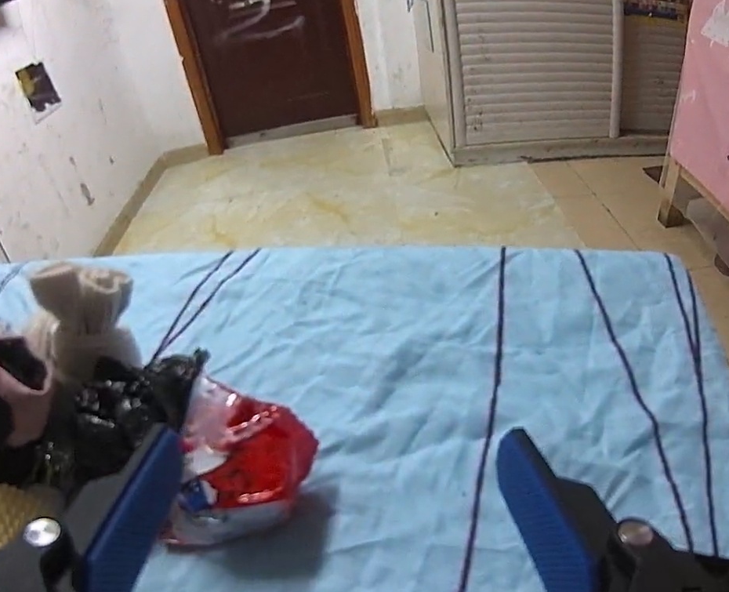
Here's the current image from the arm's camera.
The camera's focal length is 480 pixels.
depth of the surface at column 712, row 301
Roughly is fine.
~47 inches.
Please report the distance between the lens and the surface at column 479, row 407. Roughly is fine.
~7 inches.
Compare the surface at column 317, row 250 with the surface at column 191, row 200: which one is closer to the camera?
The surface at column 317, row 250.
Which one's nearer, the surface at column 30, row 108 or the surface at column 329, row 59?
The surface at column 30, row 108.
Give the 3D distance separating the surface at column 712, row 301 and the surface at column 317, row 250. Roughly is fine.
~55 inches.
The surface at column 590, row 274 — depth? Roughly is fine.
~9 inches.
